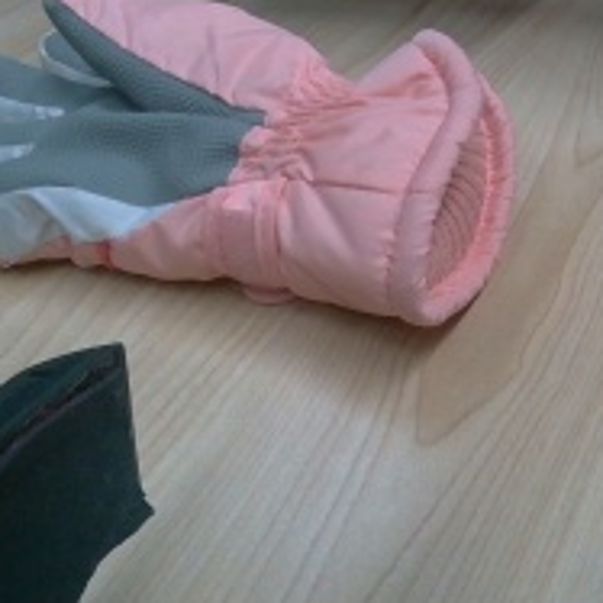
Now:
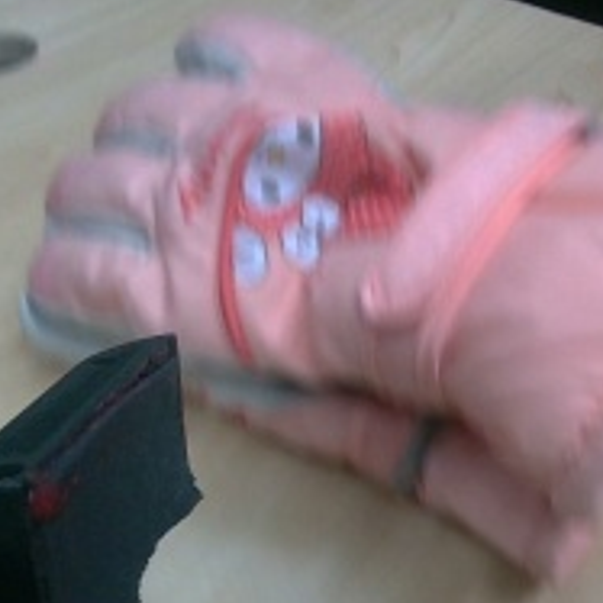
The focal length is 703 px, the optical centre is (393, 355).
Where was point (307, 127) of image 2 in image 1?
moved
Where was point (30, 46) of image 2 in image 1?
out of view
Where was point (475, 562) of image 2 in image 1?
[346, 345]
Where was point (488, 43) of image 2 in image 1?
out of view
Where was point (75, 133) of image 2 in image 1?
out of view
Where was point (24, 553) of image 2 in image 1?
on the gripper
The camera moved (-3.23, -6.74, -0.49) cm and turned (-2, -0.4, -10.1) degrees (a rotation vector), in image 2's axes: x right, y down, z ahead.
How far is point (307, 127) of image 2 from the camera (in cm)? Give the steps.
Match in image 1: it moved, so can't triangulate
Depth by eye ≈ 17.0 cm
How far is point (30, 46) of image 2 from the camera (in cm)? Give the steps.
Match in image 1: out of view, so can't triangulate
Depth by eye ≈ 37.7 cm
